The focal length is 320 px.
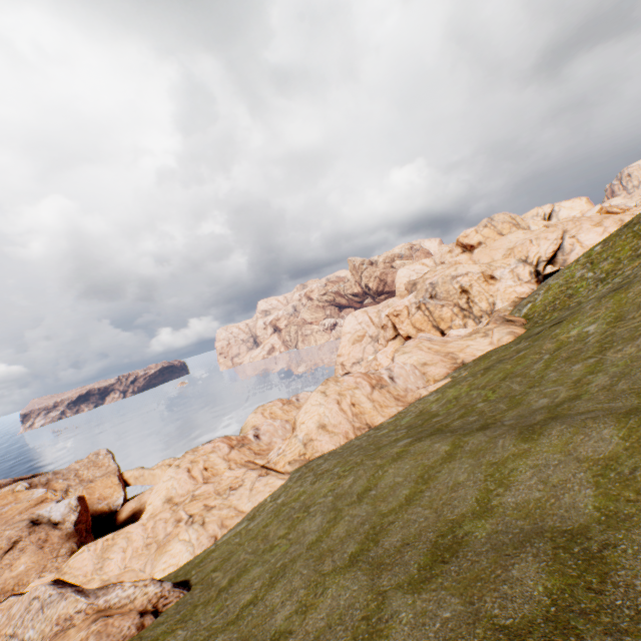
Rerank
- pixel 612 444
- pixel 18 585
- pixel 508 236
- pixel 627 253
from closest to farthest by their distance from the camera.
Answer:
pixel 612 444
pixel 18 585
pixel 627 253
pixel 508 236

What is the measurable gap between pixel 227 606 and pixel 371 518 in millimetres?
6075

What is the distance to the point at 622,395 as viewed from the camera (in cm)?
1235

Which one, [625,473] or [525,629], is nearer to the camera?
[525,629]

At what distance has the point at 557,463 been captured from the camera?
373 inches

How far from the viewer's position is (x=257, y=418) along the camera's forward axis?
180 ft

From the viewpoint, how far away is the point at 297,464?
27.3 meters

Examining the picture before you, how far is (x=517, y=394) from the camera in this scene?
18984mm

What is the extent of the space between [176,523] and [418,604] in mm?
20978

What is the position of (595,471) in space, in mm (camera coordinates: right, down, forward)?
(7218, 3957, 8414)

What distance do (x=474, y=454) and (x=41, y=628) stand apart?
20.6m

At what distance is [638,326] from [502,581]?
62.4ft

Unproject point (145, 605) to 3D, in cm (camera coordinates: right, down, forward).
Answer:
(-785, 1279, 1439)

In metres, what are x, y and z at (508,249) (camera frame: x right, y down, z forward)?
(39.11, -14.71, 66.75)

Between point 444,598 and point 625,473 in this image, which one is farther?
point 625,473

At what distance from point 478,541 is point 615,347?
15959 millimetres

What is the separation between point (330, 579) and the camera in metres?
9.52

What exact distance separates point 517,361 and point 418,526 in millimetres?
19981

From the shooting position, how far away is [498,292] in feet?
204

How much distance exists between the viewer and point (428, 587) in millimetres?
6973

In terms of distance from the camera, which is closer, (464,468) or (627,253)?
(464,468)

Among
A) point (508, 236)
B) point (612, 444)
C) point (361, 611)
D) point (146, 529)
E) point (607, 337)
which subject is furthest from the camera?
point (508, 236)

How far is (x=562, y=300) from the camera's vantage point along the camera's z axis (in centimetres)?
4384
